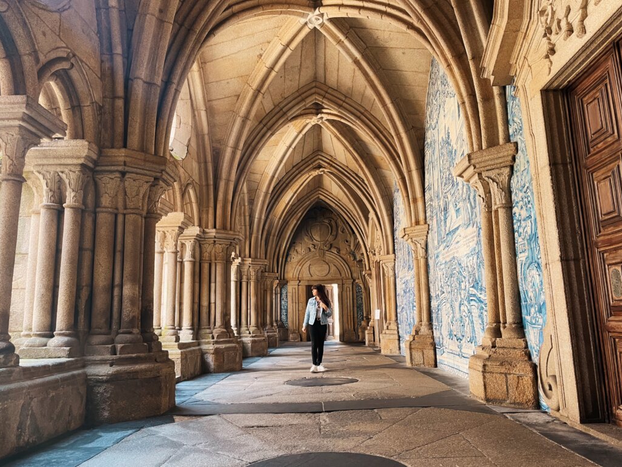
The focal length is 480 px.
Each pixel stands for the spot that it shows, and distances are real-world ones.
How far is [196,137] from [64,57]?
14.2ft

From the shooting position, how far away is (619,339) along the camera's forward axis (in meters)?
3.13

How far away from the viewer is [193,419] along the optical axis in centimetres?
397

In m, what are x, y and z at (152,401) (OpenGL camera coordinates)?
(-1.39, -1.46, -4.20)

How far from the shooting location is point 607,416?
3264 mm

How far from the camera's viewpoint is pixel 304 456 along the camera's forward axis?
8.99 ft

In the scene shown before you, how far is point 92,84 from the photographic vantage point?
454 cm

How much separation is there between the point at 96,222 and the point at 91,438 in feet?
6.49

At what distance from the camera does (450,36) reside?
228 inches

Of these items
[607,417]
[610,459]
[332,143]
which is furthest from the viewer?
[332,143]

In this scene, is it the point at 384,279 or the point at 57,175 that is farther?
the point at 384,279

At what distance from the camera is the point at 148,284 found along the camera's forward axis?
4.85 metres

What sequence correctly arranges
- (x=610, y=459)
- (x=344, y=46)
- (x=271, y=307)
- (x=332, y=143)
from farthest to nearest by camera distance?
(x=271, y=307), (x=332, y=143), (x=344, y=46), (x=610, y=459)

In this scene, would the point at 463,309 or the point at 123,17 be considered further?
the point at 463,309

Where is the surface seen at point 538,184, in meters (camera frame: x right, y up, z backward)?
(1.80, 0.39, -3.81)

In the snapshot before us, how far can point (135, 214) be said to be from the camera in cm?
472

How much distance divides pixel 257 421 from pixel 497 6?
151 inches

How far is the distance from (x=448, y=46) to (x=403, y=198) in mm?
3969

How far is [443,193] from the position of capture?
24.6ft

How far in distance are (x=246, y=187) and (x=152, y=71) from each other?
8.49 meters

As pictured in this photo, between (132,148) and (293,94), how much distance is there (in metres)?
5.57

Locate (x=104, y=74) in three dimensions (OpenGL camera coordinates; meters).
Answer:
(-2.03, 1.56, -4.74)

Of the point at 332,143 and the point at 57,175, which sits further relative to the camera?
the point at 332,143
